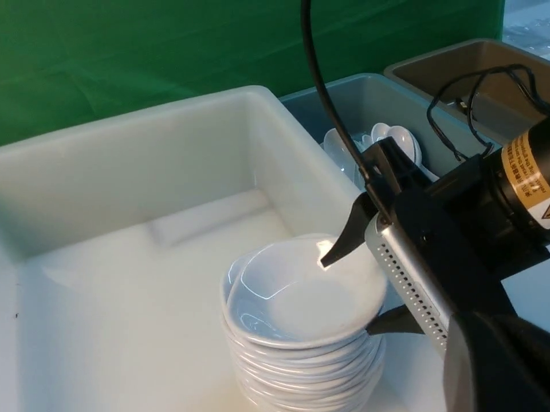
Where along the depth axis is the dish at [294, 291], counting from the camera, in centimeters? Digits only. 44
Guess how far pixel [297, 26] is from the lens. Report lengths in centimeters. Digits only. 73
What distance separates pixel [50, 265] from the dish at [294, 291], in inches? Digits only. 15
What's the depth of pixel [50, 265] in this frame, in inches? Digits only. 26
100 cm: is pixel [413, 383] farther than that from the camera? No.
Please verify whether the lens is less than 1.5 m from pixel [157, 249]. Yes.
